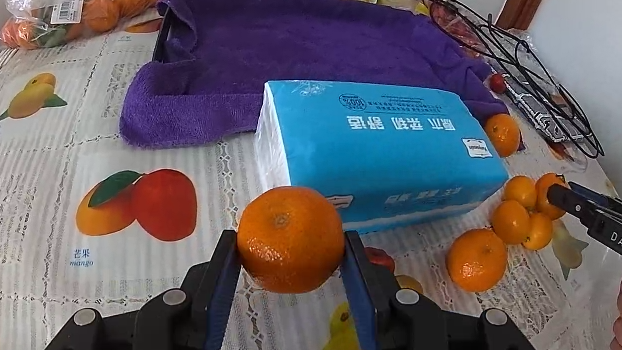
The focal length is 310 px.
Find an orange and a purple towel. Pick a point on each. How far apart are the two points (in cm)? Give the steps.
Orange: pixel (290, 238), depth ~ 9.7 cm
Purple towel: pixel (243, 40), depth ~ 30.3 cm
Difference across the image ~ 15.9 cm
Depth difference = 30.3 - 9.7 = 20.6 cm
Straight-line distance = sqrt(difference across the image**2 + depth difference**2) = sqrt(15.9**2 + 20.6**2) = 26.0 cm
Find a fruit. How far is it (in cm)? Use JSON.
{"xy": [476, 261], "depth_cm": 15.6}
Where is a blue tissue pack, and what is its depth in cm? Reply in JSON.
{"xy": [393, 155], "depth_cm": 15.5}
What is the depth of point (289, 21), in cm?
34.6
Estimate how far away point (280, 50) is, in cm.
30.0
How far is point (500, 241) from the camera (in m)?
0.162
